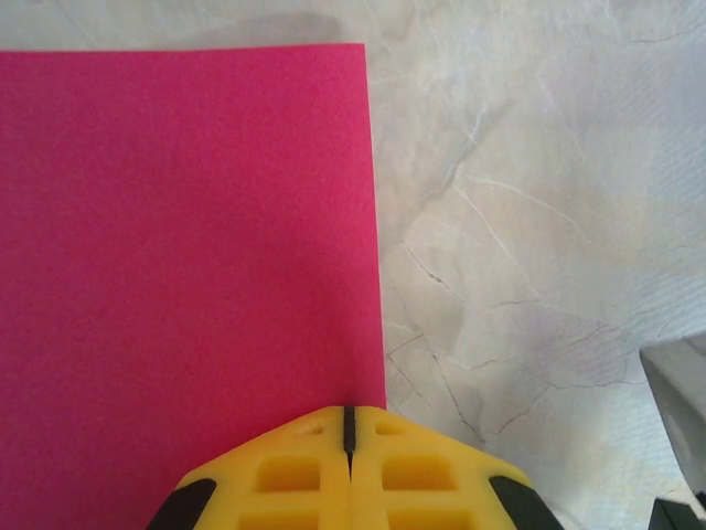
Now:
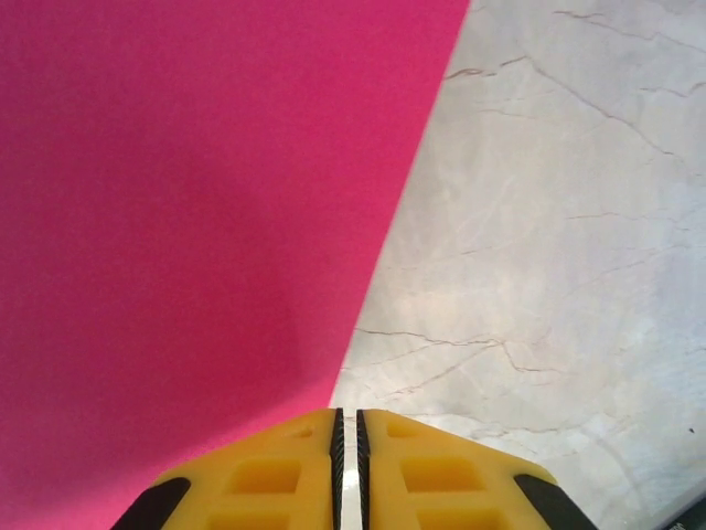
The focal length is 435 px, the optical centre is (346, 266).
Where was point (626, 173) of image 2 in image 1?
[614, 413]
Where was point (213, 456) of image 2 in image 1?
on the gripper
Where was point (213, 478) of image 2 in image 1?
on the gripper
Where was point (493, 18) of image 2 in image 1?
[529, 376]
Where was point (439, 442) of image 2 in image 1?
on the gripper
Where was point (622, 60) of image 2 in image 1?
[613, 345]
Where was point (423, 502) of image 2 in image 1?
on the gripper
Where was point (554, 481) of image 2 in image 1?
on the gripper
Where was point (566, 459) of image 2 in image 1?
out of view
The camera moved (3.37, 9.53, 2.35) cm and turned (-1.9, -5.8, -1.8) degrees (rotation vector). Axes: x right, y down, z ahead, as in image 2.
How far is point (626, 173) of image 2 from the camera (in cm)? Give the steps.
In image 1: (614, 413)
Lens distortion: small
Corrected for the turn = (614, 413) rotated by (1.9, 5.8, 1.8) degrees = (670, 416)
Shift in y = 416 - 173 = 243 px
Pixels from centre = 416 - 266 = 150 px
Depth = (focal length · move down - pixels from centre · move ahead) / shift = (435 · 9.53 - 150 · 2.35) / 243 = (4145.55 - 352.5) / 243 = 3793.05 / 243 = 15.6 cm
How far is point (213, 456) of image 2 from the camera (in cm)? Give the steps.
In image 1: it moves with the camera, so can't triangulate
Depth ≈ 6.9 cm
